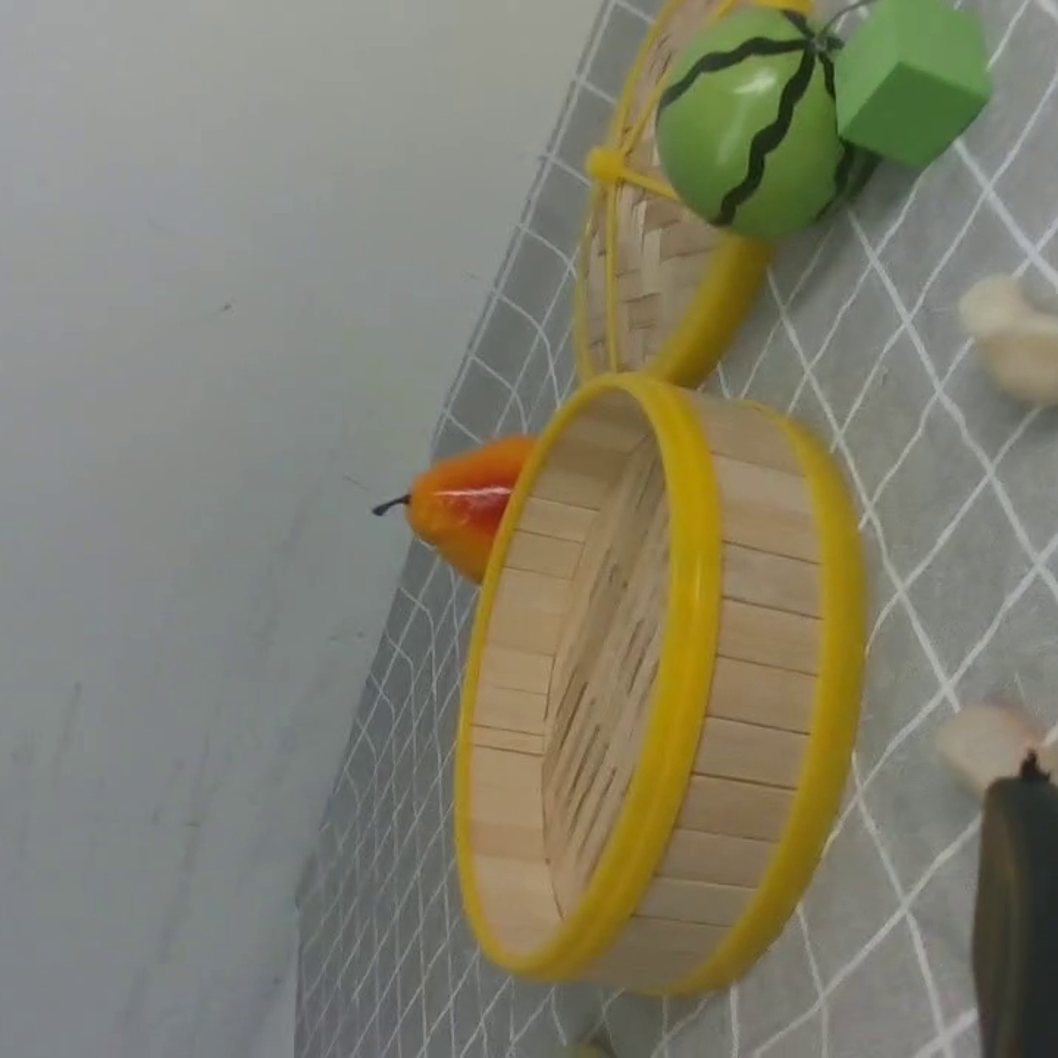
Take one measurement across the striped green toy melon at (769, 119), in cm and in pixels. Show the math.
Physical size ≈ 6.3 cm
Endpoints: (658, 154), (833, 100)
Size in pixels = √((833 − 658)² + (154 − 100)²) = 183 px
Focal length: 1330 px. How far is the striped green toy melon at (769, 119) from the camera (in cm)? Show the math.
Distance from the camera = focal length × physical size / size in pixels = 1330 × 6.3 / 183 = 45.8 cm
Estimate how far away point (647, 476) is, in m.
0.545
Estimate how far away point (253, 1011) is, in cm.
121.3
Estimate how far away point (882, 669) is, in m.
0.405
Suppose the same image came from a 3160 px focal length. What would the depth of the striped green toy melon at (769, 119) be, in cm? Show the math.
Distance from the camera = focal length × physical size / size in pixels = 3160 × 6.3 / 183 = 108.8 cm
